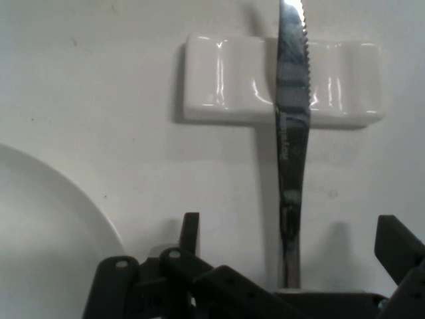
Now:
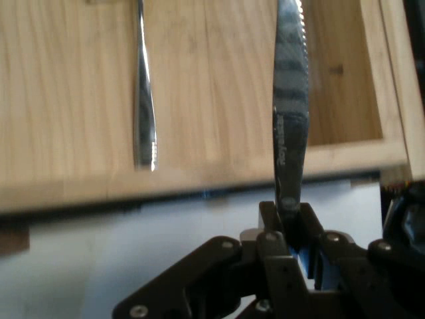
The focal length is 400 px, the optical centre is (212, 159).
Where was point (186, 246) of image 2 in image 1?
out of view
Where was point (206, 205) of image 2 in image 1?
out of view
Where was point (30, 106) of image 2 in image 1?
out of view
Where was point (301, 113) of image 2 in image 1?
moved
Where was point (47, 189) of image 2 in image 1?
out of view
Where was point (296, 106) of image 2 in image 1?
moved
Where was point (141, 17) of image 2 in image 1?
out of view
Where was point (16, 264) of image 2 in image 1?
out of view
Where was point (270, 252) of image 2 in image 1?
on the gripper
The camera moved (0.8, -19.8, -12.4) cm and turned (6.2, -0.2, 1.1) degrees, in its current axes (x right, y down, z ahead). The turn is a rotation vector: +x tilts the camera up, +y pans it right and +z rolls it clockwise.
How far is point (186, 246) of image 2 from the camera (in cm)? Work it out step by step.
In image 1: out of view, so can't triangulate
Depth ≈ 36.5 cm
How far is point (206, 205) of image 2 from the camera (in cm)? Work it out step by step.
In image 1: out of view, so can't triangulate
Depth ≈ 37.2 cm
